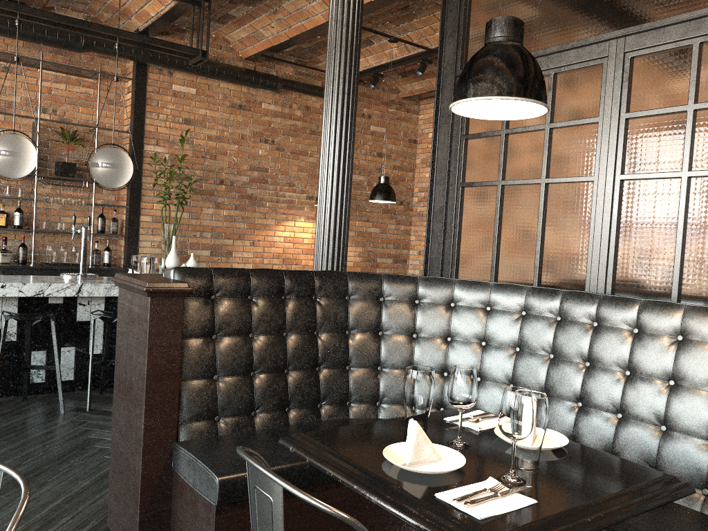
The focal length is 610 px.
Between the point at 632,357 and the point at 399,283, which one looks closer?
the point at 632,357

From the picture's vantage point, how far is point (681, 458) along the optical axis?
2229 millimetres

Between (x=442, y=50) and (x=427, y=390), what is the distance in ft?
9.22

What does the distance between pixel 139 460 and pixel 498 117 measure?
1886 mm

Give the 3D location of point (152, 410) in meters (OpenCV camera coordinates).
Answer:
(-0.80, 0.58, 2.45)

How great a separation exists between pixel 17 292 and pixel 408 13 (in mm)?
4436

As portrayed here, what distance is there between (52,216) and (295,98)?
10.7 feet

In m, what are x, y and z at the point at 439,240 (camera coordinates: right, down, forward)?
(0.56, -0.16, 4.05)

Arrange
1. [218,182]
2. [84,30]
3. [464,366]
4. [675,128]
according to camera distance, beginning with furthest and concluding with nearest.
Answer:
[218,182], [84,30], [675,128], [464,366]

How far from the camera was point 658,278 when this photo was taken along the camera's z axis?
288 centimetres

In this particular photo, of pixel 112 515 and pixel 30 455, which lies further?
pixel 30 455

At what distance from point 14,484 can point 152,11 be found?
4759mm

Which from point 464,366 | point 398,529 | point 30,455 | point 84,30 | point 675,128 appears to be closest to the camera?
point 464,366

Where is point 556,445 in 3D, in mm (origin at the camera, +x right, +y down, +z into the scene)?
(640, 570, 1940)

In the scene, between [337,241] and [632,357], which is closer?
[632,357]

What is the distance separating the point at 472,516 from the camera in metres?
1.40

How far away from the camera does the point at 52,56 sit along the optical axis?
6598mm

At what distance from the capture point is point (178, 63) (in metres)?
6.75

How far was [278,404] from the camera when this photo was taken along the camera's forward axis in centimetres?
281

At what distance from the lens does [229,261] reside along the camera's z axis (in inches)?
297

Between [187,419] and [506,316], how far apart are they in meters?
1.53

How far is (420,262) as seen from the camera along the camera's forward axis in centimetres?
911

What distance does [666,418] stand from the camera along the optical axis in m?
2.31
